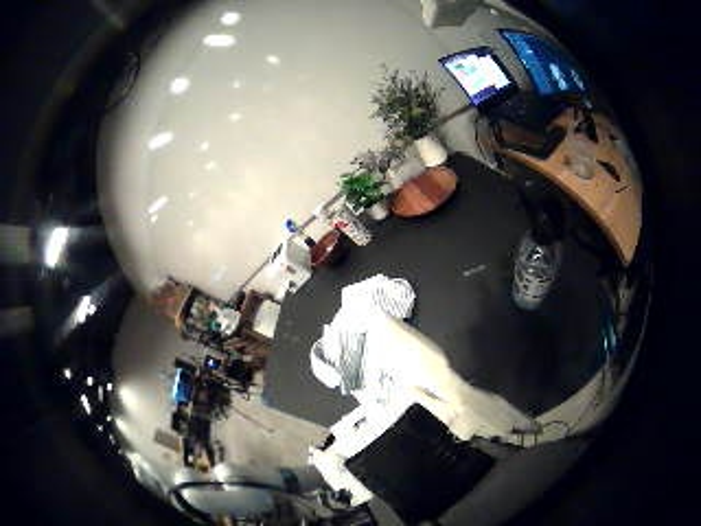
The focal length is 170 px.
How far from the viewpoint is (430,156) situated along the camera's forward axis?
1.792 feet

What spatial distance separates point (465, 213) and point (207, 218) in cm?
149.1

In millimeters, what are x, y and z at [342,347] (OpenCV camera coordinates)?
(-12, 199, 350)

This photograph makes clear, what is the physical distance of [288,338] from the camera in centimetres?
68.6

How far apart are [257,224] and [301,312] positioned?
67.7 centimetres

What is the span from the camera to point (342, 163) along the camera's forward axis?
737 mm

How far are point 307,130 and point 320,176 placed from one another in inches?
9.30

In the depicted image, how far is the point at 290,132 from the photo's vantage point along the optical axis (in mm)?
626

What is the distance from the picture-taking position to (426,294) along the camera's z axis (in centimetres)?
37.6

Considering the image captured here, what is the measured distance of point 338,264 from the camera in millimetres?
744

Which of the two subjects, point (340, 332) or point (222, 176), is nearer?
point (340, 332)

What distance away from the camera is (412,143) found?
24.22 inches

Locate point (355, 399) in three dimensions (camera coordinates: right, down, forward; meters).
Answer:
(0.019, 0.339, 0.324)

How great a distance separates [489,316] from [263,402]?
0.851 meters

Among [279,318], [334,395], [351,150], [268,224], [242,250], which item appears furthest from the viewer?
[242,250]

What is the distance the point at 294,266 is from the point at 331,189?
44.4 centimetres

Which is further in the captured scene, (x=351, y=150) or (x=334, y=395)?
(x=351, y=150)

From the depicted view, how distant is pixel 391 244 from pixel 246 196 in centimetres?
87.9

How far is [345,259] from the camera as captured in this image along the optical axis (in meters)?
0.729

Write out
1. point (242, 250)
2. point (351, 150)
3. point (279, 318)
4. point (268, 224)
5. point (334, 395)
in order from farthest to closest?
point (242, 250), point (268, 224), point (279, 318), point (351, 150), point (334, 395)

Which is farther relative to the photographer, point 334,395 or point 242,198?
point 242,198

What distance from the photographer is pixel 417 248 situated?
0.475 meters

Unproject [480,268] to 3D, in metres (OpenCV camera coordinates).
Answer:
(0.293, 0.020, 0.306)
